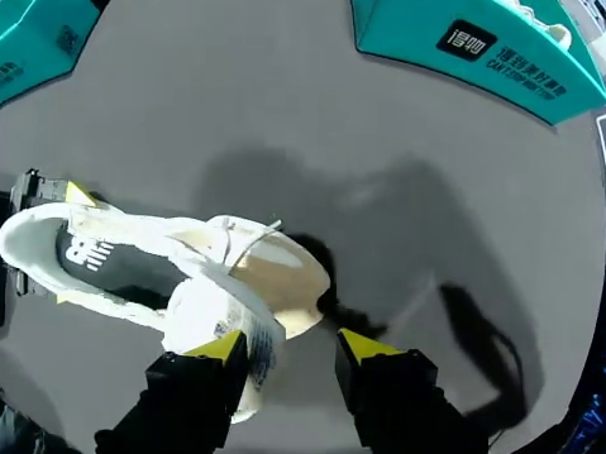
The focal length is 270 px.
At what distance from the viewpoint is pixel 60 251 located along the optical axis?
0.601ft

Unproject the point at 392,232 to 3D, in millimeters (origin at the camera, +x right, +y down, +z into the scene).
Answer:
(87, 4, 251)

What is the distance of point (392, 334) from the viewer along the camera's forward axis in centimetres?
24.7

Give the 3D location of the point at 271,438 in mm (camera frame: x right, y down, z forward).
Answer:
(-32, 236, 231)

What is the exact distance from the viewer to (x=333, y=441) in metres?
0.236

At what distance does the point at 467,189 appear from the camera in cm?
25.9

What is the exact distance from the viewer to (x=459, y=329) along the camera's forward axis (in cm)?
25.3

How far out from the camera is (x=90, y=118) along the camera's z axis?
9.16 inches

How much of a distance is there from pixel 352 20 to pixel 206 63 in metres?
0.185

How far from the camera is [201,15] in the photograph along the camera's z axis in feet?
0.810

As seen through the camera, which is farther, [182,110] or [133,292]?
[182,110]

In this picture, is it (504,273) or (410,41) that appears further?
(504,273)

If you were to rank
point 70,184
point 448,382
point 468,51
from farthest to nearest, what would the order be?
point 448,382 > point 468,51 > point 70,184

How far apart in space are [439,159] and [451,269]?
0.388 ft

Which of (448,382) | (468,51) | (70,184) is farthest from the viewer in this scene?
(448,382)

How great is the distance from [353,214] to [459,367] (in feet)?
0.754

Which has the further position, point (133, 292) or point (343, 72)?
point (343, 72)

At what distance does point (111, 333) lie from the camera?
0.736 feet

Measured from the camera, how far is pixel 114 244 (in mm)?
194

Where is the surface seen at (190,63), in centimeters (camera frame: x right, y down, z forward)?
(-12.4, -18.7, 24.4)

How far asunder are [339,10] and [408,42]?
108 mm

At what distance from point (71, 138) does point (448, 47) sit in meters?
0.455

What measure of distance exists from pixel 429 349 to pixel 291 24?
0.403 m
